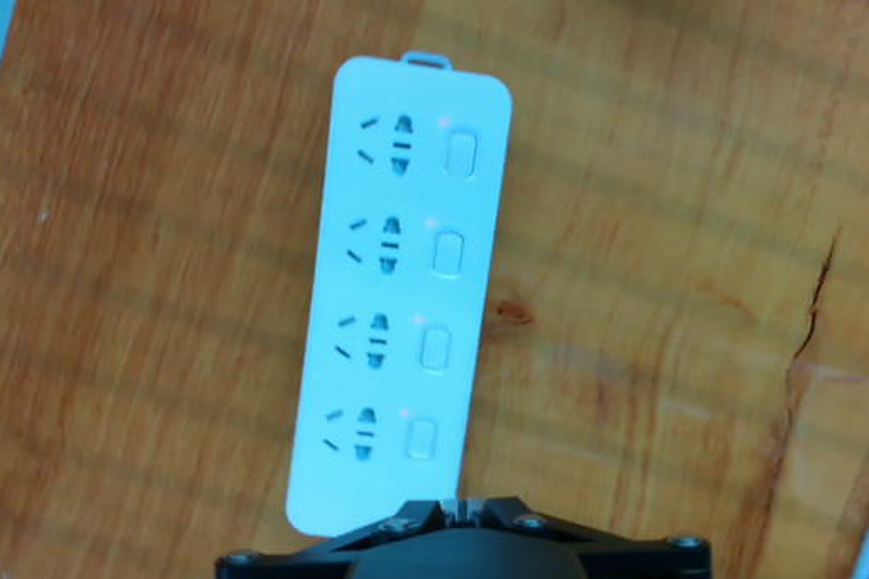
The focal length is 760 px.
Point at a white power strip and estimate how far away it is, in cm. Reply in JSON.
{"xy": [419, 112], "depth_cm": 31.9}
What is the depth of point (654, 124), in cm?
35.4
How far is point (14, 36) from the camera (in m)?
0.331
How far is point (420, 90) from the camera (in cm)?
31.7
